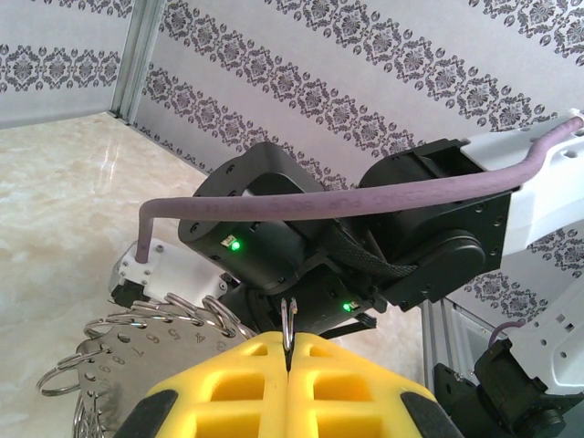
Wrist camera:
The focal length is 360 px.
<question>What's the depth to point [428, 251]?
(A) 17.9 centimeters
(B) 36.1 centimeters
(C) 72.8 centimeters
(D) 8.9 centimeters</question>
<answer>(A)</answer>
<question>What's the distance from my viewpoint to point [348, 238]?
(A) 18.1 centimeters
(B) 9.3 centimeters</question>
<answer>(A)</answer>
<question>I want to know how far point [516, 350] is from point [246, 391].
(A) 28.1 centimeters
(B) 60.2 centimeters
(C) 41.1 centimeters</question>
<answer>(C)</answer>
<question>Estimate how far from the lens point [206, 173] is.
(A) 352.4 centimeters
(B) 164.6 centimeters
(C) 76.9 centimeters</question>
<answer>(C)</answer>
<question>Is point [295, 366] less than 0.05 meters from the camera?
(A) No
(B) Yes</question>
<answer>(A)</answer>
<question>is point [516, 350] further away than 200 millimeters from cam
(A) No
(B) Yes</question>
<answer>(B)</answer>
